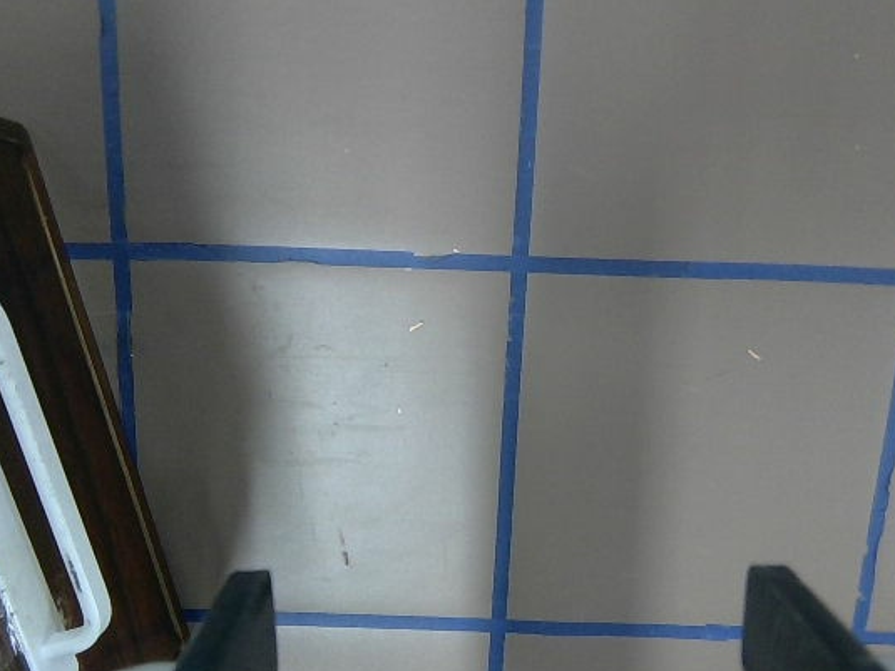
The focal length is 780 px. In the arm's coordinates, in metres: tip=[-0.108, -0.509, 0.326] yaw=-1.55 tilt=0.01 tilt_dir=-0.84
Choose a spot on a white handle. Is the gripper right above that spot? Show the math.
White handle: pixel (49, 648)
Where the gripper would land: (476, 356)
Offset right in the picture ≈ -0.187 m
Offset up in the picture ≈ -0.100 m
Picture right, in the arm's axes = (cos(yaw), sin(yaw)) = (cos(-1.55), sin(-1.55)) = (0.021, -1.000)
Picture up, in the arm's axes = (-sin(yaw), cos(yaw)) = (1.000, 0.021)
Move = offset right × picture right + offset up × picture up = -0.187 × (0.021, -1.000) + (-0.100) × (1.000, 0.021) = (-0.104, 0.185) m
Target = tip + move = (-0.108, -0.509) + (-0.104, 0.185) = (-0.212, -0.324) m
Length of the move = √((-0.104)² + 0.185²) = 0.212 m
Lined up (within 0.02 m)? 0.212 ≥ 0.02, so no
